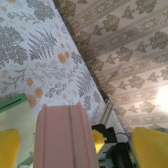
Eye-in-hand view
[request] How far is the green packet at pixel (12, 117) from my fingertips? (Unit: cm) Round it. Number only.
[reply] 23
